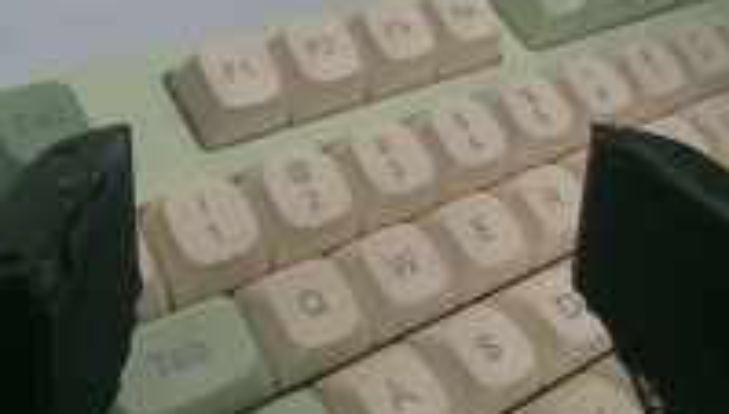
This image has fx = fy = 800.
Input: Tell me if the surface at (320,53) is beyond 30cm from the camera. Yes or no?
Output: no
Input: Please identify which of the Q-A-Z keys at pixel (316,309) and the surface at (719,199) is nearest the camera. Use a full sentence.
Output: In this photo, of the Q-A-Z keys at pixel (316,309) and the surface at (719,199), the one closer to the camera is the surface at (719,199).
Input: What's the length of the vector from the surface at (426,309) to the surface at (320,53), in centimetres? Use a full sentence.
Output: The surface at (320,53) lies at a distance from the surface at (426,309) of about 5.3cm.
Input: What depth does the camera see the surface at (152,141) at, in centimetres? Tell me briefly.
Output: Measured from the camera, the surface at (152,141) is 14.1cm away.
Input: What's the as-the-crow-flies distance from the surface at (152,141) to the Q-A-Z keys at pixel (316,309), in centimetres? Use a full sentence.
Output: As the crow flies, the surface at (152,141) to the Q-A-Z keys at pixel (316,309) is 4.4cm.
Input: what's the real distance the surface at (287,239) to the surface at (591,349)
I need it in centimetres. Use a full sentence.
Output: The straight-line distance between the surface at (287,239) and the surface at (591,349) is 5.5cm.
Input: distance from the surface at (298,196) to the surface at (719,199), in centimetres? Use a full sentence.
Output: The real-world distance between the surface at (298,196) and the surface at (719,199) is approximately 7.0cm.
